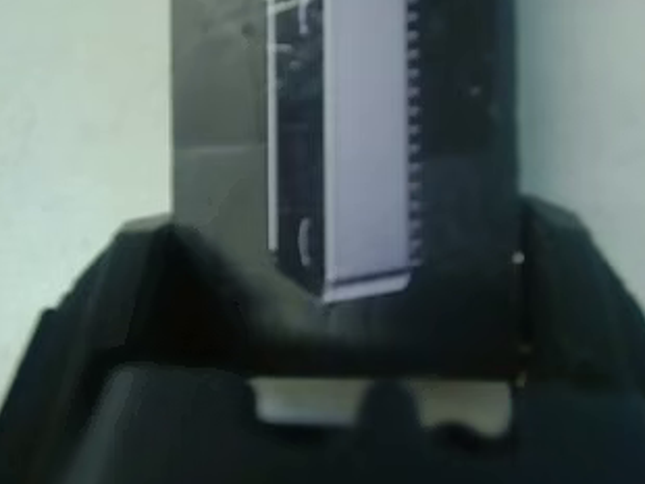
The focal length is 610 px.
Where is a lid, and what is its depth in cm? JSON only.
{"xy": [344, 40], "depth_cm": 9.1}
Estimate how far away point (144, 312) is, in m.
0.082
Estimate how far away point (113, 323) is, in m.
0.078
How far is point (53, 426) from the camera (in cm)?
6.7
